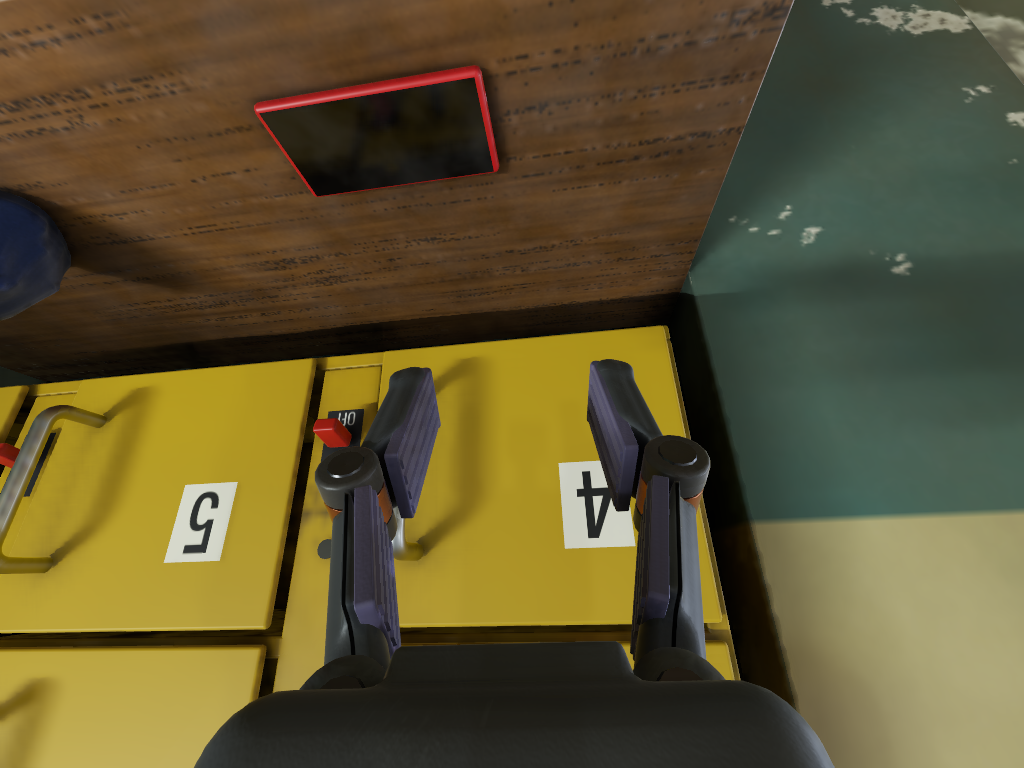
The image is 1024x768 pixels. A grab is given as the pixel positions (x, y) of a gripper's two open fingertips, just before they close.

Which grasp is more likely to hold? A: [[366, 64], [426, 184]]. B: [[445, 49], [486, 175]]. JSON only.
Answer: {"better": "A", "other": "off_balance"}

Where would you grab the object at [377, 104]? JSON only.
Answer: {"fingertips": [[354, 61], [410, 189]]}

